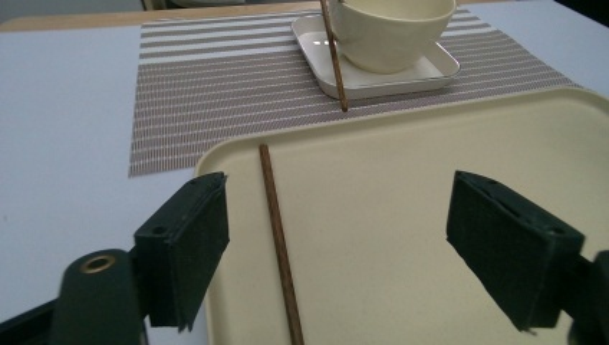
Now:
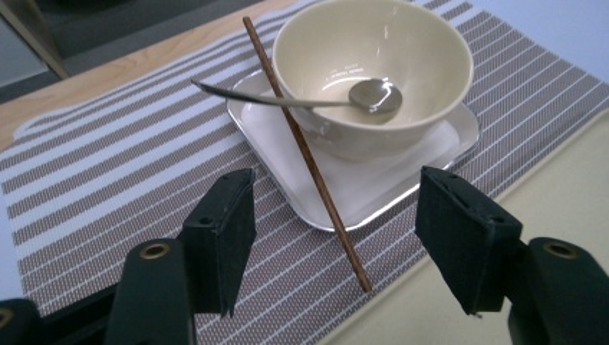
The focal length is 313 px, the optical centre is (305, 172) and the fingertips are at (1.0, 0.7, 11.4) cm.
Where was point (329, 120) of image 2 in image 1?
[352, 10]
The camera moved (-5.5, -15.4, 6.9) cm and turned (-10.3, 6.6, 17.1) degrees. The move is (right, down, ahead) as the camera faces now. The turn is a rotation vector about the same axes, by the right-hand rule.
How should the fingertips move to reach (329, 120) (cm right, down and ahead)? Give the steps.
Same point in image 1: (352, 10)
Lens distortion: small
Corrected for the turn = (352, 10) rotated by (10.3, -6.6, -17.1) degrees = (255, -71)
Parallax in y = -71 - 120 = -191 px
Pixels from centre = -71 - 172 = -243 px
Depth = (focal length × move down - pixels from centre × move ahead) / parallax = (313 × (-15.4) - (-243) × 6.9) / (-191) = (-4820.2 - (-1676.7)) / (-191) = -3143.5 / (-191) = 16.5 cm
Right of the camera = (x - centre x) × depth / focal length = (329 - 305) × 16.5 / 313 = 1.3 cm
Down from the camera = (y - centre y) × depth / focal length = (120 - 172) × 16.5 / 313 = -2.7 cm
From the fingertips = (right, down, depth) - fingertips = (1.3, -2.7, 16.5) - (1.0, 0.7, 11.4) = (0.3, -3.4, 5.1) cm
Would the fingertips close on that exact spot? no
